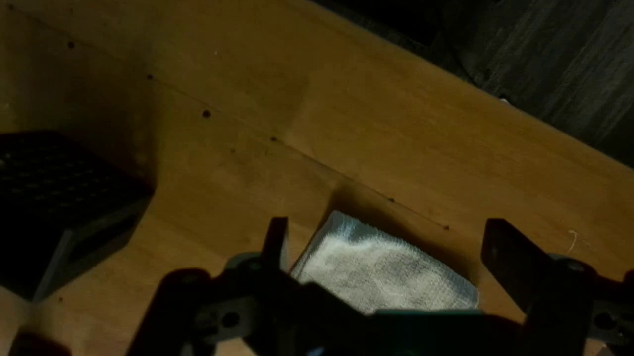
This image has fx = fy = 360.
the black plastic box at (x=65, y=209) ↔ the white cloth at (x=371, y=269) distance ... 12 inches.
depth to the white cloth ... 16 inches.
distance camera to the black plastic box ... 12 inches.
